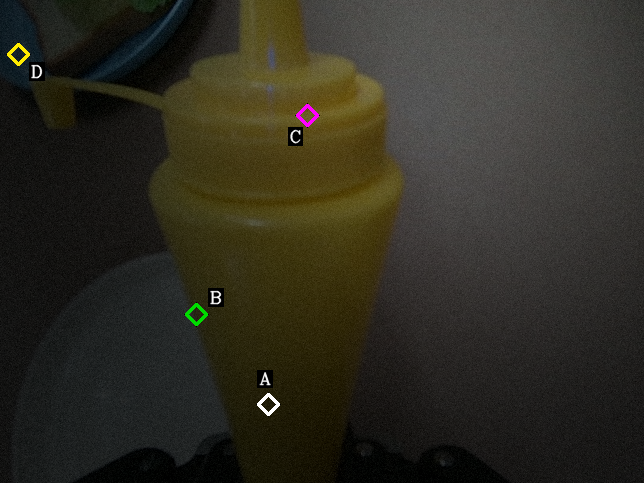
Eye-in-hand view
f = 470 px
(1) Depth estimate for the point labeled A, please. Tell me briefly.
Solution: I'd say 8.1 cm.
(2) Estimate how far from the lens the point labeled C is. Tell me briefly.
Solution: About 6.4 cm from the camera.
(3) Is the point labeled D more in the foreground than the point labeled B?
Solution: no
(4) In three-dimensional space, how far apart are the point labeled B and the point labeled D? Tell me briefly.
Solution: My estimate is 37.7 cm.
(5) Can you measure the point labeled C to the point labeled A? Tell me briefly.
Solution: I'd say 4.9 cm.
